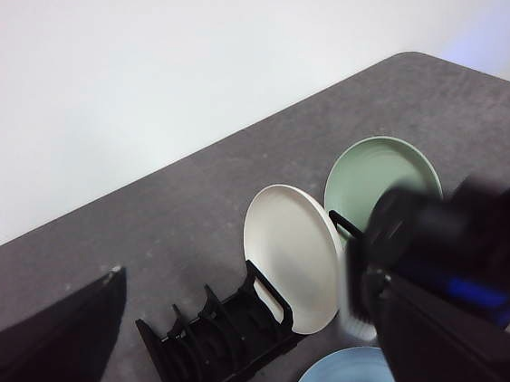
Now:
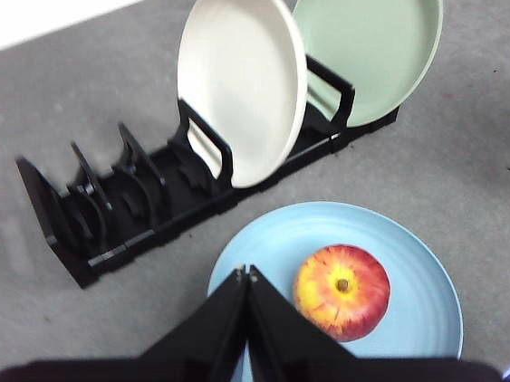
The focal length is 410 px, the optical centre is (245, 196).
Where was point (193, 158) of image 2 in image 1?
[258, 304]
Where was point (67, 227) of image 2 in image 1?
[174, 374]
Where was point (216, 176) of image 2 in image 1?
[279, 322]
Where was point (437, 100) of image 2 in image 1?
hidden
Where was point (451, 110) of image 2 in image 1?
hidden
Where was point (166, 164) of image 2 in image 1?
[237, 307]
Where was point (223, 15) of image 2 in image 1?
[277, 203]
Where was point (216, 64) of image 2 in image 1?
[273, 233]
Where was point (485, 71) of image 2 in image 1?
hidden
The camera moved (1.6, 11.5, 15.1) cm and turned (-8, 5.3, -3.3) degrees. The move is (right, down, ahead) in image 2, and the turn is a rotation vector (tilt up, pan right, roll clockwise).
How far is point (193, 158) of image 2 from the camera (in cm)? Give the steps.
Match in image 1: (258, 304)
Lens distortion: small
With the camera's turn undone = (258, 304) rotated by (8, -5.3, 3.3) degrees = (216, 244)
Disparity in y = 244 - 158 = 86 px
Pixels from centre = 244 - 196 = 48 px
Depth = (focal length * move down - pixels from centre * move ahead) / disparity = (410 * 11.5 - 48 * 15.1) / 86 = (4715 - 724.8) / 86 = 3990.2 / 86 = 46.4 cm
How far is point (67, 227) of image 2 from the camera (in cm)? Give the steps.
Match in image 1: (174, 374)
Lens distortion: small
With the camera's turn undone = (174, 374) rotated by (8, -5.3, 3.3) degrees = (130, 307)
Disparity in y = 307 - 227 = 80 px
Pixels from centre = 307 - 196 = 111 px
Depth = (focal length * move down - pixels from centre * move ahead) / disparity = (410 * 11.5 - 111 * 15.1) / 80 = (4715 - 1676.1) / 80 = 3038.9 / 80 = 38.0 cm
